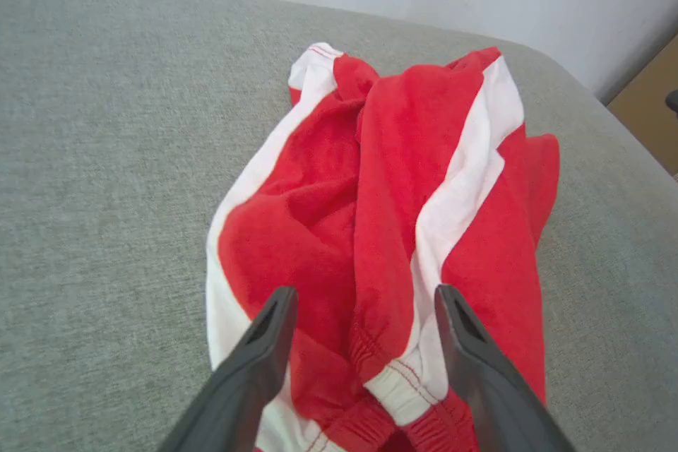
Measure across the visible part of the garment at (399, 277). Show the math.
Actual span ≈ 14.5 cm
Edge pixels: (207, 272), (538, 282)
Span in the image = √((538 − 207)² + (282 − 272)²) = 331 px
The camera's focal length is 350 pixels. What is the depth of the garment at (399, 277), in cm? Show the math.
Distance from the camera = focal length × actual span ÷ span in the image = 350 × 14.5 ÷ 331 = 15.3 cm
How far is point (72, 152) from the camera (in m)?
0.152
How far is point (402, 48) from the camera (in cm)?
34.7
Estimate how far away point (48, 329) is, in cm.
11.7
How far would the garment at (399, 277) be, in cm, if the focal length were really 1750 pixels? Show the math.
Distance from the camera = focal length × actual span ÷ span in the image = 1750 × 14.5 ÷ 331 = 76.7 cm
